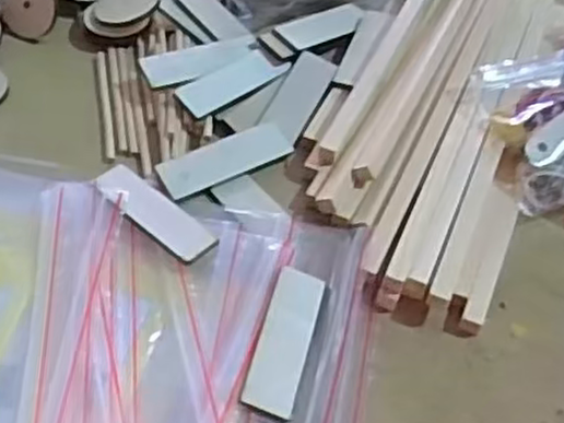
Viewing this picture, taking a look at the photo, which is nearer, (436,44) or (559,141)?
(559,141)

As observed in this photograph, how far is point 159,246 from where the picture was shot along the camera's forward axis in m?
0.418

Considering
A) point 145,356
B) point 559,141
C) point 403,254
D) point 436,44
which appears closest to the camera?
point 145,356

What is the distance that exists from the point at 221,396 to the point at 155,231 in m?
0.102

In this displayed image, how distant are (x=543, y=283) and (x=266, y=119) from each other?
0.583ft

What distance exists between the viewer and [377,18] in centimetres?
54.9

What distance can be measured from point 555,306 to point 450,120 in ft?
0.397

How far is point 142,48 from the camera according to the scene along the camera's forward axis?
53.3 cm

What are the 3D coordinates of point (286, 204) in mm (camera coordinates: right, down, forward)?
(2, -4, 450)

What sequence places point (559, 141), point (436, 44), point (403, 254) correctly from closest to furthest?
point (403, 254), point (559, 141), point (436, 44)

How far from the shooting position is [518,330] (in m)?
0.411

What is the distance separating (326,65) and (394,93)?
0.163ft

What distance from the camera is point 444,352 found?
402mm

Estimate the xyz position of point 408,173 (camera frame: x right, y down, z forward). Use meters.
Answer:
(0.068, -0.021, 0.452)

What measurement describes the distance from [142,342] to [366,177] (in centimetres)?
15.4

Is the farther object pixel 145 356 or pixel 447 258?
pixel 447 258

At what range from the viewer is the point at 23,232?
1.365 feet

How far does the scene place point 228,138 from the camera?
1.563 feet

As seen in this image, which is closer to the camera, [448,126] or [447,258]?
[447,258]

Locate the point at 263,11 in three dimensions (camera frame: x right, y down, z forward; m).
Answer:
(-0.013, -0.134, 0.550)

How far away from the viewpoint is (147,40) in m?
0.532

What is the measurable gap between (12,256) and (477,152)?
259 millimetres

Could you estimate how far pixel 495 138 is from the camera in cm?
47.0
